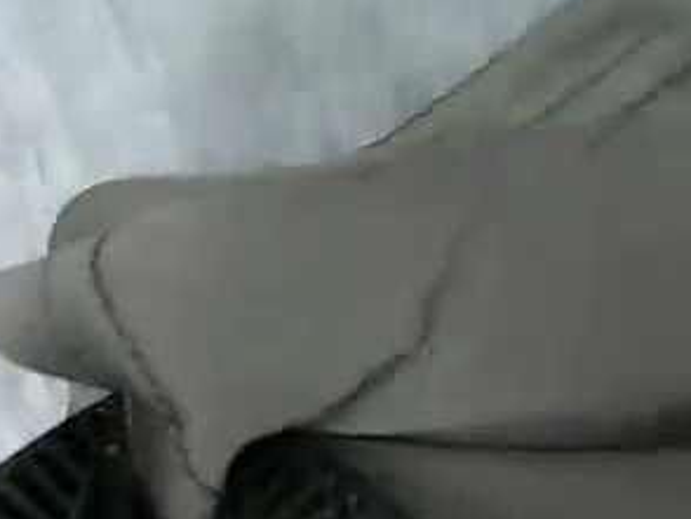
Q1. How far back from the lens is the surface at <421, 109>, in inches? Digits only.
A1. 6.3

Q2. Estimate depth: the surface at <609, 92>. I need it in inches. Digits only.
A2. 6.2

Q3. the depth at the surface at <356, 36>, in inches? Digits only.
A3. 6.2

